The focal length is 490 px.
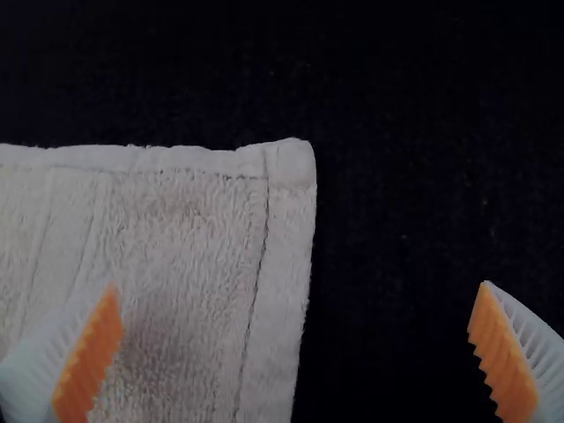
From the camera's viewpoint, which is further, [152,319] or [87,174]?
[87,174]

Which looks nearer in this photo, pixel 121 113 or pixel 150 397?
pixel 150 397

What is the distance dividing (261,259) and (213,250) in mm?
13

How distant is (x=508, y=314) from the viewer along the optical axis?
0.101 meters

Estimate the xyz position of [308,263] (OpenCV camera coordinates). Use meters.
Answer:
(0.005, 0.011, 0.127)

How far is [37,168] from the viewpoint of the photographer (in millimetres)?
151

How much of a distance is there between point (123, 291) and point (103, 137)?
55 mm

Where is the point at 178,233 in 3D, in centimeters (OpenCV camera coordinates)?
(-3.1, 0.4, 13.4)

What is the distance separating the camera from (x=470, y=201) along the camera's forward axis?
0.421 ft

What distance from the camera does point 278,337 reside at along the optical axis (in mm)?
120

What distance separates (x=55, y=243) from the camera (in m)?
0.138

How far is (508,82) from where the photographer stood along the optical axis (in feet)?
0.464

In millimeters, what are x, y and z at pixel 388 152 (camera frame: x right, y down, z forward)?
(29, -20, 137)

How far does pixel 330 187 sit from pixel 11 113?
0.134 metres

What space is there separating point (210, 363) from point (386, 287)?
0.049m

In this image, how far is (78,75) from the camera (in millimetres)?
165

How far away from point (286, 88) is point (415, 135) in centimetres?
4.3

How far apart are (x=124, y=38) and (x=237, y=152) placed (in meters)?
0.076

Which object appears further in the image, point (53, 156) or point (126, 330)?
point (53, 156)

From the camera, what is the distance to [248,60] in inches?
6.12

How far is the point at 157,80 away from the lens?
157 mm
